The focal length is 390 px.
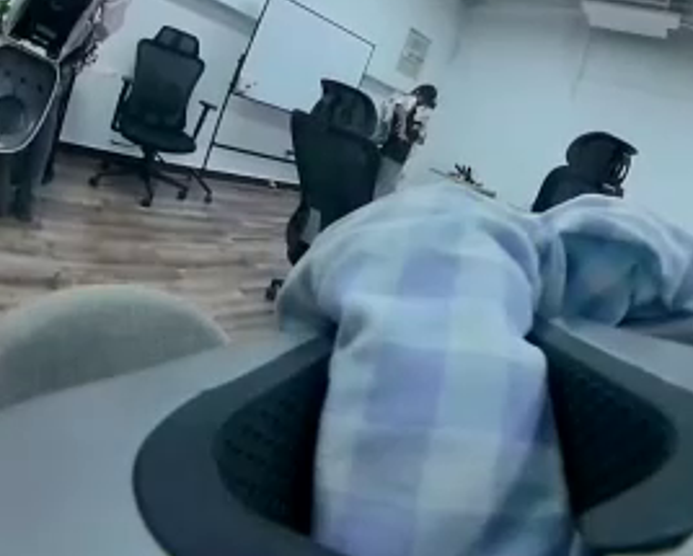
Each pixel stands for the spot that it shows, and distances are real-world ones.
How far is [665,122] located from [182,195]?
4184 millimetres

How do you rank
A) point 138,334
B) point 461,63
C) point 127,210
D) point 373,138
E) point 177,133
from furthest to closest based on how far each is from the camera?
point 461,63, point 177,133, point 127,210, point 373,138, point 138,334

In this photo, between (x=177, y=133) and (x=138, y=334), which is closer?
(x=138, y=334)

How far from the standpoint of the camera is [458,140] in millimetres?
4131

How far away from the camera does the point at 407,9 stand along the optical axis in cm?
343.4

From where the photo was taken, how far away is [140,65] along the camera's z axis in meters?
2.332

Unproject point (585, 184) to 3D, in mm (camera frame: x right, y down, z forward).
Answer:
(721, -248, 1020)

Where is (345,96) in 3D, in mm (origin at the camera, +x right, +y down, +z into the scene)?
(-23, -616, 1263)

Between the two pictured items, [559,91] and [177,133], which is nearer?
[177,133]

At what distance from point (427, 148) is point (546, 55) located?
178.7cm

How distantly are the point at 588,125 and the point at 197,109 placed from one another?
3.627m

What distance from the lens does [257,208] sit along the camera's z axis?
9.841ft

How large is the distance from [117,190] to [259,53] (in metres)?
1.399

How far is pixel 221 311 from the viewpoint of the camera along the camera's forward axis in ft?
5.631

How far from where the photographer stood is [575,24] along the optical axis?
3045mm

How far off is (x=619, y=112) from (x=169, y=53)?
3.987m

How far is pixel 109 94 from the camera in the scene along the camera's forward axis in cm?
244.6

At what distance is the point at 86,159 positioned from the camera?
2.596m

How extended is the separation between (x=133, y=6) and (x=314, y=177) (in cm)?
209.6

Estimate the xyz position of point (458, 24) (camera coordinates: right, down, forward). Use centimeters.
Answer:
(130.5, -307.6, 395.2)

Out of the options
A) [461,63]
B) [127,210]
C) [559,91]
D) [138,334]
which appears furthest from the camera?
[461,63]

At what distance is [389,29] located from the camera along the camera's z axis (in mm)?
3463

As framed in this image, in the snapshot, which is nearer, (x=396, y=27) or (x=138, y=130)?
(x=138, y=130)
